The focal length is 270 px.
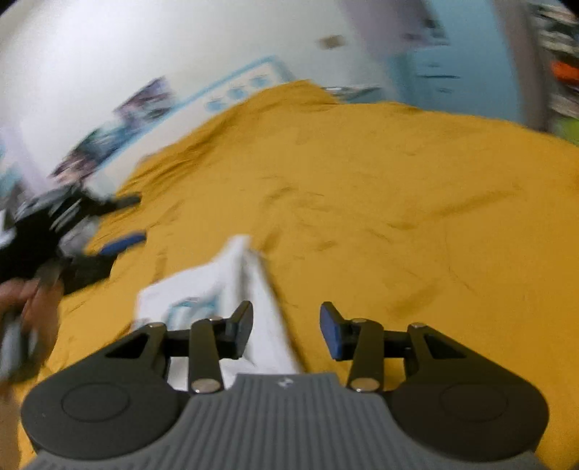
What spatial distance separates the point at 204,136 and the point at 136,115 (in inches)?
29.10

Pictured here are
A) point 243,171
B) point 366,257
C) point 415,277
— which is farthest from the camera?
point 243,171

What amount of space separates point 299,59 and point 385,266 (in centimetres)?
188.1

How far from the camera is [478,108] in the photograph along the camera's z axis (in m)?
1.04

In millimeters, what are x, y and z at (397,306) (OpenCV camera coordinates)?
(96, 56, 223)

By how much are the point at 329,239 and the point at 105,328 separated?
526 millimetres

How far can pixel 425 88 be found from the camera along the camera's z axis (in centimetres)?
133.7

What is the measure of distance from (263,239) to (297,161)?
0.31 meters

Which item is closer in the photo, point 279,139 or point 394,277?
point 394,277

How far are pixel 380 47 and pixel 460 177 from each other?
59.69 inches

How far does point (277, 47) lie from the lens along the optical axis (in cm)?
154.5

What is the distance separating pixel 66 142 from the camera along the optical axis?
5.258 ft

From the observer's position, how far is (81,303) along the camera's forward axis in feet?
2.37

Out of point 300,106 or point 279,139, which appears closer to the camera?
point 279,139

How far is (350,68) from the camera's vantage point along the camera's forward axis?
166.4 cm

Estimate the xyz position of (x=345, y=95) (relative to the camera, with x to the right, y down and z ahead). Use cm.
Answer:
(34.3, -89.0, 144.1)

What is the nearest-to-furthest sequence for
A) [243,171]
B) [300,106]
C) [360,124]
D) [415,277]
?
[415,277]
[360,124]
[243,171]
[300,106]

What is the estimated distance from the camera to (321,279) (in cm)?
30.0

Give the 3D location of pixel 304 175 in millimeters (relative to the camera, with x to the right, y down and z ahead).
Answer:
(33, -144, 568)

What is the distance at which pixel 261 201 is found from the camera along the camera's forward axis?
0.57 meters

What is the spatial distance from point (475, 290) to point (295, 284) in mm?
197

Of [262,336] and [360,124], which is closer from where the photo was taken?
[262,336]

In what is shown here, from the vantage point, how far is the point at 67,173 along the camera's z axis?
1721 mm
